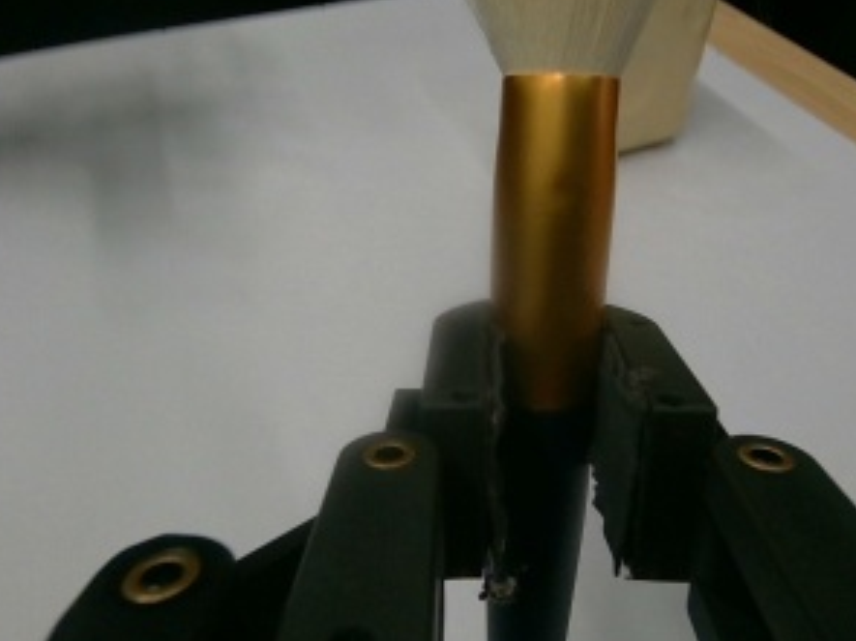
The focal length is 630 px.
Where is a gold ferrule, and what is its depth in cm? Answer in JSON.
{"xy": [558, 105], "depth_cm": 7.1}
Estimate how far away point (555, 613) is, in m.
0.092
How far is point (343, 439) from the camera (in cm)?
24.8
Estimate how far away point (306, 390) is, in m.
0.264
